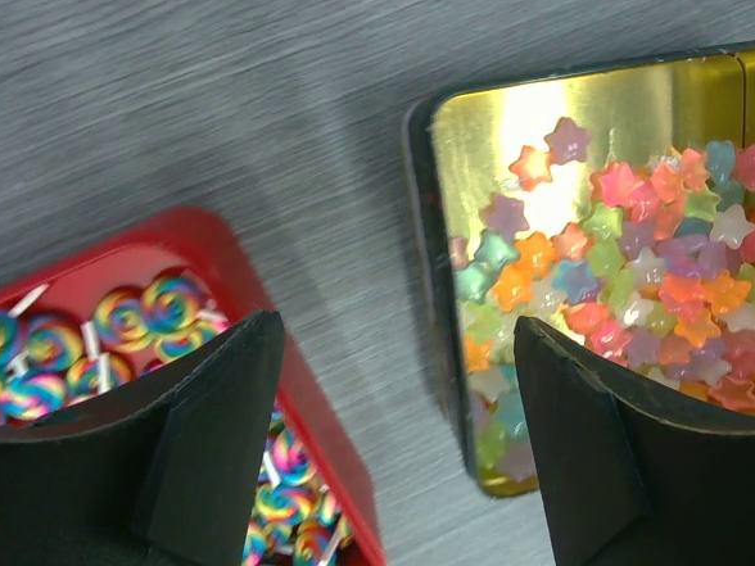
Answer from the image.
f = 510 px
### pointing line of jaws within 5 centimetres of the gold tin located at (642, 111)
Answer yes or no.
no

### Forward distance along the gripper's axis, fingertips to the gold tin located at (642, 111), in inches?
4.8 inches

